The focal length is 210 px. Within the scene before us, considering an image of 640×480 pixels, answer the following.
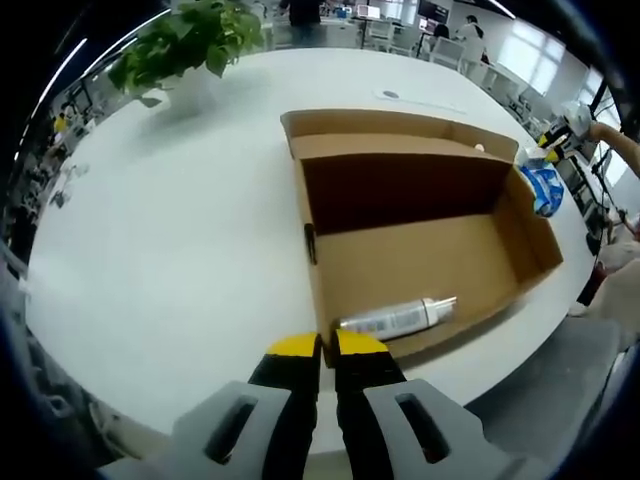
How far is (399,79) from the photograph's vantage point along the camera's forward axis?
491mm

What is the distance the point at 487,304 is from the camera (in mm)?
193

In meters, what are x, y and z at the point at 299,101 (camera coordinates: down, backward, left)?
(-0.287, -0.375, 0.058)

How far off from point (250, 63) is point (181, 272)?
31.06 inches

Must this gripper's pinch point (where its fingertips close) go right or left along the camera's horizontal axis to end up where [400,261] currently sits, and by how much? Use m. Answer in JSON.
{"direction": "right", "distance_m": 0.081}

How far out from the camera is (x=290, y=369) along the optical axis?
7.3 centimetres

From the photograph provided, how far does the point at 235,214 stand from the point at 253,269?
0.077 m

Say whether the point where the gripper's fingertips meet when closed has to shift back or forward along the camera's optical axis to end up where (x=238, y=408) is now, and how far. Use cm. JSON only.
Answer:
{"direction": "back", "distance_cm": 7.8}

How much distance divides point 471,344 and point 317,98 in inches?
19.83

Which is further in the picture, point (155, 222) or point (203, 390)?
point (155, 222)

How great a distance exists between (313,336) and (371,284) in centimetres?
11.5

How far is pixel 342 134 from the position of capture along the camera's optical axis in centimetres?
28.6

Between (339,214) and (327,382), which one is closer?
(327,382)

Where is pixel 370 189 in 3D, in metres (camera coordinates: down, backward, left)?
(-0.048, -0.204, -0.043)

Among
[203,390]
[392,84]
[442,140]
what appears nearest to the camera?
[203,390]

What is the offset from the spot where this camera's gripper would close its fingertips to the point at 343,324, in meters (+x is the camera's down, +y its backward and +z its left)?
(0.020, -0.038, -0.016)

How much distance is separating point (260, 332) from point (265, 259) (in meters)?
0.076

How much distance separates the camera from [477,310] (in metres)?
0.189

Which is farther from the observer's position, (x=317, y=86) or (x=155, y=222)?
(x=317, y=86)

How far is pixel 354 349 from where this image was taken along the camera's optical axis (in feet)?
0.280

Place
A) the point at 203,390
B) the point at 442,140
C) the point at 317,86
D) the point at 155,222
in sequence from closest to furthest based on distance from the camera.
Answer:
the point at 203,390
the point at 155,222
the point at 442,140
the point at 317,86

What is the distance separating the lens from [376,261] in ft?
0.709

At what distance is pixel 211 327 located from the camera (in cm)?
17.9

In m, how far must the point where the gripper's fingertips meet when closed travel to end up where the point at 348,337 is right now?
0.031

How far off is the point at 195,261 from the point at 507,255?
1.368 ft

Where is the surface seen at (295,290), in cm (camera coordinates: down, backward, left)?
(5.2, -20.3, 3.1)

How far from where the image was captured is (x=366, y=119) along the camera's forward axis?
287 mm
